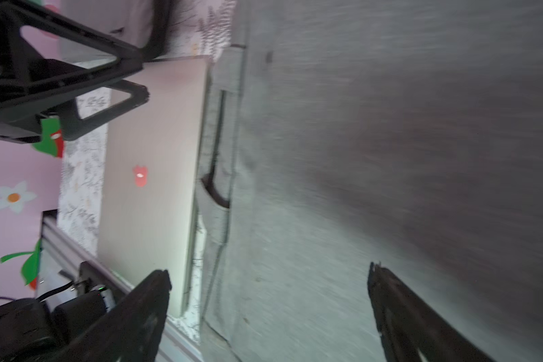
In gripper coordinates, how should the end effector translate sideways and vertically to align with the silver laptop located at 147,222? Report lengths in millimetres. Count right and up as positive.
[-181, -145]

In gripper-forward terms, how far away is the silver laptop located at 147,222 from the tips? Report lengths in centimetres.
19.6

